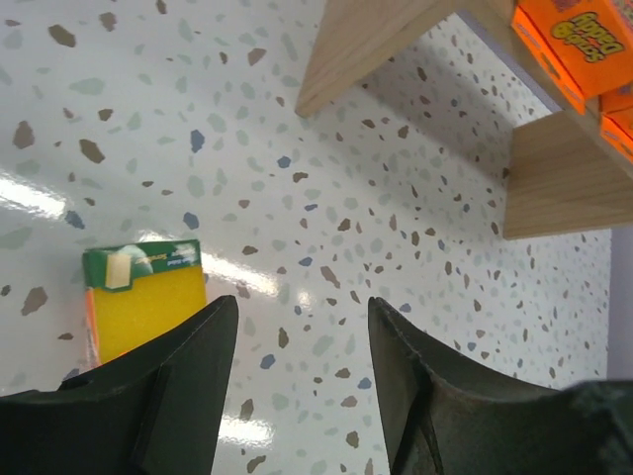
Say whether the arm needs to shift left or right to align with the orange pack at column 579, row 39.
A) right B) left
A) right
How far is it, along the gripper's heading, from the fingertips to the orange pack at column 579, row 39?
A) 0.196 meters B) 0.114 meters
A) 0.196 meters
